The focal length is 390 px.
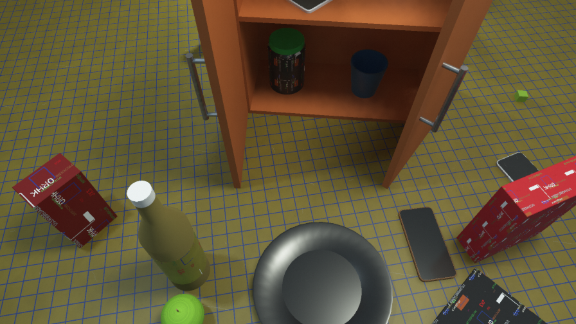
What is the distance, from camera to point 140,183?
0.49m

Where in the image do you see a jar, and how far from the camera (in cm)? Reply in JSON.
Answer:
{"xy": [287, 60], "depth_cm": 88.1}

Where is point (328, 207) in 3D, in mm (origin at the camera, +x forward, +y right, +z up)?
(810, 84, -95)

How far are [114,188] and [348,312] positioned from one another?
548 millimetres

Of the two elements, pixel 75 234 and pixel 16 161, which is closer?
pixel 75 234

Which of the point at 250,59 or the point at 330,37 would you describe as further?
the point at 330,37

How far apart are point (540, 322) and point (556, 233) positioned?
0.20m

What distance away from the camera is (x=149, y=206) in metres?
0.50

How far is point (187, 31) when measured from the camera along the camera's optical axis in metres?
1.14

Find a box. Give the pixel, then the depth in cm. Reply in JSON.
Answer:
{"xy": [521, 210], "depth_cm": 58.4}

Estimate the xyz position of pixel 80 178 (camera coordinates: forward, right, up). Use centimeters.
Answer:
(66.6, -35.7, -2.8)

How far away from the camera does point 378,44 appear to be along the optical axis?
977 millimetres

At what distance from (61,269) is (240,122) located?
17.49 inches

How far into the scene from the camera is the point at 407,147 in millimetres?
740

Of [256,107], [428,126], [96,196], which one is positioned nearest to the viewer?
[96,196]

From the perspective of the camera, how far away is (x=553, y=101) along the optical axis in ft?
3.20

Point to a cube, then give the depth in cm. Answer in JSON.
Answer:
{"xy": [521, 96], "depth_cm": 95.9}

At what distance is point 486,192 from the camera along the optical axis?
82.9 centimetres

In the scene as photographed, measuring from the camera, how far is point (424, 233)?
0.77 metres

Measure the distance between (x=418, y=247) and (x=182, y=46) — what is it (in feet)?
2.69
